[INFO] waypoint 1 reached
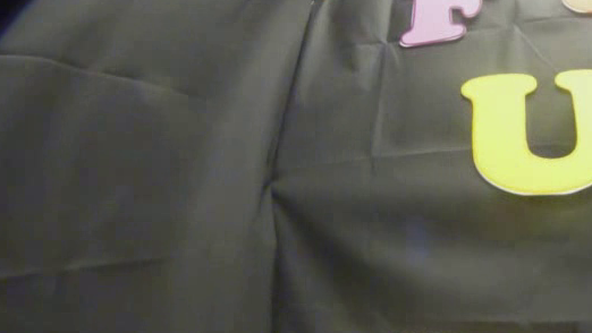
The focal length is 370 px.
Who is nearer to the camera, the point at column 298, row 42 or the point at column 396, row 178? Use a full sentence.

Looking at the point at column 298, row 42 and the point at column 396, row 178, what sits nearer the lens is the point at column 396, row 178.

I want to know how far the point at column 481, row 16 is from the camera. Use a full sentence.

The point at column 481, row 16 is at a depth of 83.1 cm.

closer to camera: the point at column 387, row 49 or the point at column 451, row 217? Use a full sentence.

Out of the point at column 387, row 49 and the point at column 451, row 217, closest to the camera is the point at column 451, row 217.

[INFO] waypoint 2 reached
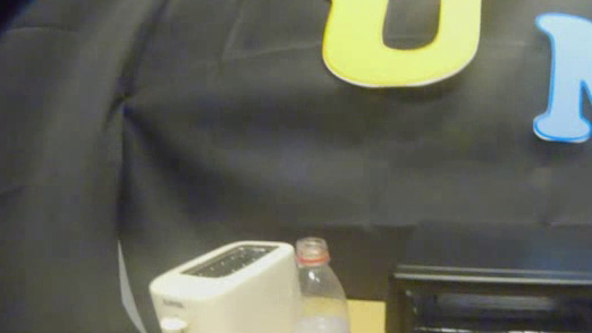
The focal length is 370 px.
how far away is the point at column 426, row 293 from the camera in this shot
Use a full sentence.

The estimated depth of the point at column 426, row 293 from the camera is 30.1 cm.

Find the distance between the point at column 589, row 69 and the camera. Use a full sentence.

The distance between the lens and the point at column 589, row 69 is 52.4 cm.

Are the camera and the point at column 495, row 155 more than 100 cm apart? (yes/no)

no

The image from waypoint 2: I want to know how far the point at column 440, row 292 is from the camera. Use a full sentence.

The scene depth at the point at column 440, row 292 is 29.3 cm.

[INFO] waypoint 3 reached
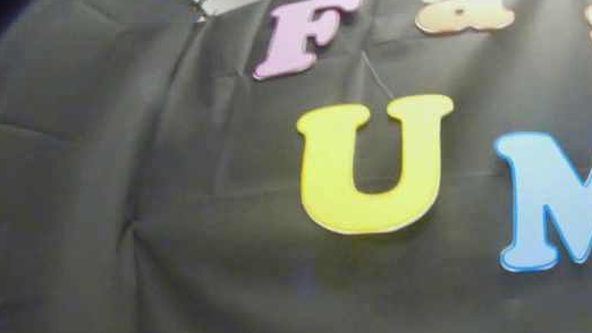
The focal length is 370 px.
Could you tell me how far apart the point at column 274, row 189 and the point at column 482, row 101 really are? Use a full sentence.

The Euclidean distance from the point at column 274, row 189 to the point at column 482, row 101 measures 52.6 cm.

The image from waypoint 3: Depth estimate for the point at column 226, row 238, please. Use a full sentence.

The distance between the lens and the point at column 226, row 238 is 88.0 cm.

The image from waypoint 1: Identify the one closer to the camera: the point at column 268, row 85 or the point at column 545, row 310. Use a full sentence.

Looking at the point at column 268, row 85 and the point at column 545, row 310, the camera sits closer to the point at column 545, row 310.

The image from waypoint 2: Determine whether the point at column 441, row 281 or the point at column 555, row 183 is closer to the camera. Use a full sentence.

In the depth comparison of the point at column 441, row 281 and the point at column 555, row 183, the closer one is the point at column 441, row 281.

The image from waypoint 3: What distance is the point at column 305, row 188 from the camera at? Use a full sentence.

Along the camera's viewing axis, the point at column 305, row 188 is 83.3 cm out.

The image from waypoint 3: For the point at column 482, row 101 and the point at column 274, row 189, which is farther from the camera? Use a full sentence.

Of the point at column 482, row 101 and the point at column 274, row 189, the one with the larger depth is the point at column 274, row 189.

